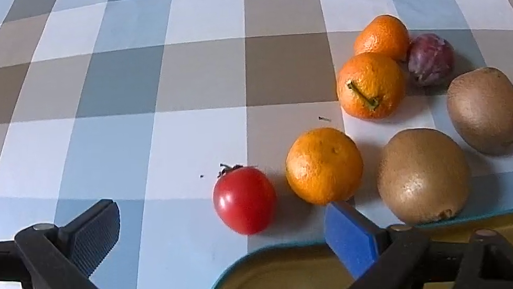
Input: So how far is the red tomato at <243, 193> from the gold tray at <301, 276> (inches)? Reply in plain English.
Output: The vector from the red tomato at <243, 193> to the gold tray at <301, 276> has a length of 2.2 in.
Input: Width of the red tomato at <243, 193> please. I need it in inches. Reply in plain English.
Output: The width of the red tomato at <243, 193> is 1.3 in.
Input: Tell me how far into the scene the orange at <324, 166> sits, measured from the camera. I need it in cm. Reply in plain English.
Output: The estimated depth of the orange at <324, 166> from the camera is 19.8 cm.
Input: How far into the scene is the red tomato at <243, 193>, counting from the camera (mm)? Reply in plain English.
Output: From the lens, the red tomato at <243, 193> is about 201 mm away.
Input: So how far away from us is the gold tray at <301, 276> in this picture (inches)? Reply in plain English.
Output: The camera is separated from the gold tray at <301, 276> by 7.7 in.
